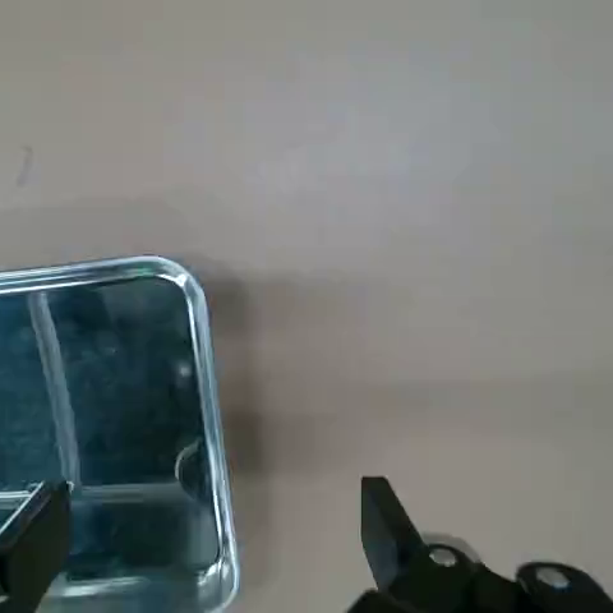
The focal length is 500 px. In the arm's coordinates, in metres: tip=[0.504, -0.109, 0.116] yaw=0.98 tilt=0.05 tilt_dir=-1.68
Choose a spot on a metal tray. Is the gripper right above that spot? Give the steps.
Metal tray: pixel (84, 360)
Going straight down, the gripper lands at: (240, 380)
Gap right in the picture ≈ -0.083 m
Gap up in the picture ≈ 0.013 m
Picture right, in the arm's axes = (cos(yaw), sin(yaw)) = (cos(0.98), sin(0.98)) = (0.557, 0.830)
Picture up, in the arm's axes = (-sin(yaw), cos(yaw)) = (-0.830, 0.557)
Move = gap right × picture right + gap up × picture up = -0.083 × (0.557, 0.830) + 0.013 × (-0.830, 0.557) = (-0.057, -0.062) m
New position = tip + move = (0.504, -0.109) + (-0.057, -0.062) = (0.447, -0.171) m
Distance to move = √((-0.057)² + (-0.062)²) = 0.084 m
Lined up (within 0.02 m)? 0.084 ≥ 0.02, so no
